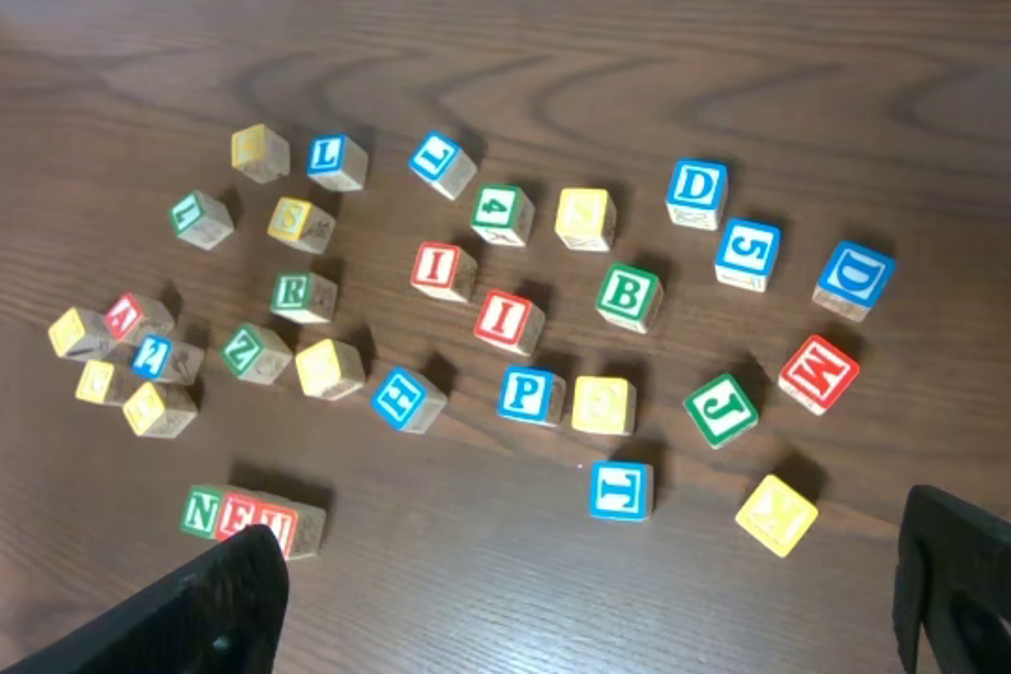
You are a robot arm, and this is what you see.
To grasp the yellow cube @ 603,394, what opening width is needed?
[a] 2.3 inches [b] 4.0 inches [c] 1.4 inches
[c] 1.4 inches
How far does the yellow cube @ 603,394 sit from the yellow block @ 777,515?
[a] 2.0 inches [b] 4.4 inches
[b] 4.4 inches
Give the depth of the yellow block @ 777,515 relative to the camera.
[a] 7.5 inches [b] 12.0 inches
[b] 12.0 inches
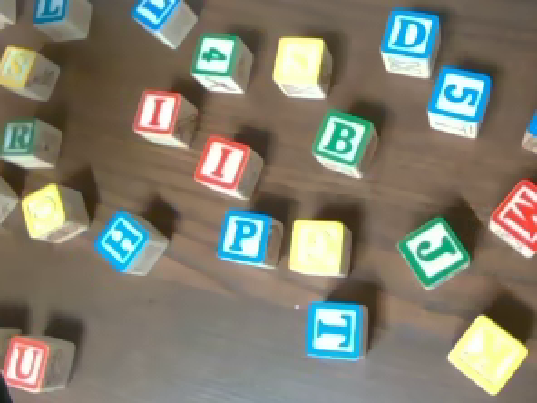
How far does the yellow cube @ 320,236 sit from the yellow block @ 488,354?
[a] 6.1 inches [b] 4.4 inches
[b] 4.4 inches
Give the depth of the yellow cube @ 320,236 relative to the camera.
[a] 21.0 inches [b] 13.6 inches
[b] 13.6 inches
